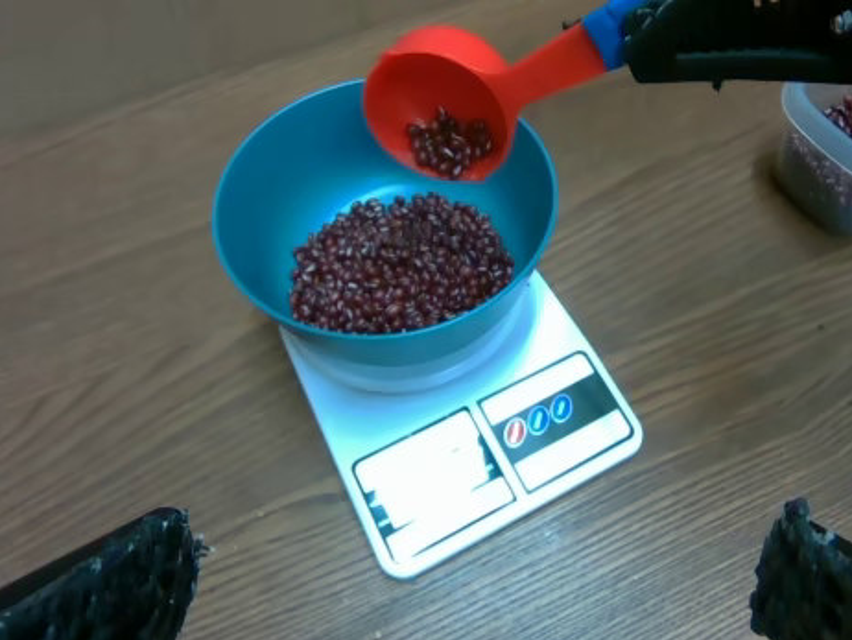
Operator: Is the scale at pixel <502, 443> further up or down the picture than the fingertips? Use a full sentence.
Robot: The scale at pixel <502, 443> is further up in the picture.
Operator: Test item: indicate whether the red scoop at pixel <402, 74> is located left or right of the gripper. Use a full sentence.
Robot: To center on the red scoop at pixel <402, 74>, the arm must translate left.
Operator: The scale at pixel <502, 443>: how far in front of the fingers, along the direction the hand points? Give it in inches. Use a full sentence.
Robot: Measured along the approach axis, the fingertips are short of the scale at pixel <502, 443> by 7.4 in.
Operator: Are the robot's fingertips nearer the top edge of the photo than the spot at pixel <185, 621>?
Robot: Yes.
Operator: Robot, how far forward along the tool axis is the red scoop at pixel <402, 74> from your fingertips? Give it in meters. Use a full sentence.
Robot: Counting only the direction the gripper points, the red scoop at pixel <402, 74> is ahead of the jaw tips by 0.190 m.
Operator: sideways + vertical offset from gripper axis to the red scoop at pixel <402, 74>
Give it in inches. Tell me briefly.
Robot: Shift 1.3 in left and 2.4 in up.
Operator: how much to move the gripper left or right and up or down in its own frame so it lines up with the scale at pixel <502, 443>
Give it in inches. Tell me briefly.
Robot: Shift 0.3 in right and 4.7 in down.
